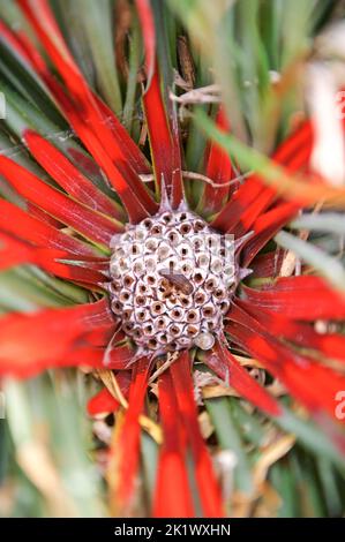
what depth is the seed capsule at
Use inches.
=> 17.8 inches
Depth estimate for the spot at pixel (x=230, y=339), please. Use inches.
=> 18.0 inches
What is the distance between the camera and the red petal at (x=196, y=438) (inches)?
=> 16.0 inches
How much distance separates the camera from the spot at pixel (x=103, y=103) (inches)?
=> 17.7 inches
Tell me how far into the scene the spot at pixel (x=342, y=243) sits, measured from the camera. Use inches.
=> 16.8 inches
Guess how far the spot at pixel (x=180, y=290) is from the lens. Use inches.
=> 17.8 inches
